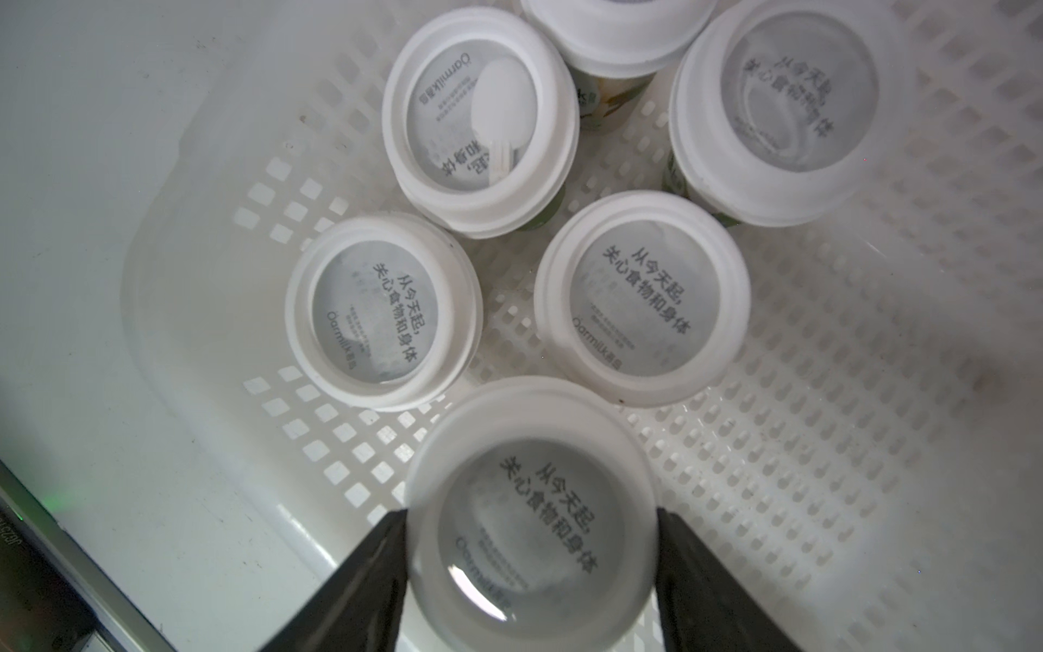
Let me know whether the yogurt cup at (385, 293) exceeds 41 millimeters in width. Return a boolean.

true

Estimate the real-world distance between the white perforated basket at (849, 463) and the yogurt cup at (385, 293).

237 millimeters

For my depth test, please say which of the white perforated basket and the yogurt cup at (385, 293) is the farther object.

the white perforated basket

